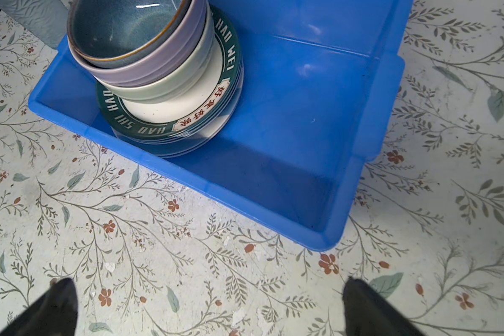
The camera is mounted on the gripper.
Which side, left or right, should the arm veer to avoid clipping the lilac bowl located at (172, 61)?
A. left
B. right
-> B
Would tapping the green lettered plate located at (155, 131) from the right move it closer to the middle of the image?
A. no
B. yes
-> A
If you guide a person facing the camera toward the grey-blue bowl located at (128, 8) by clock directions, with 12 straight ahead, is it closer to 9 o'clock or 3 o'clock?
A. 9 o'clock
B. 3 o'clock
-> B
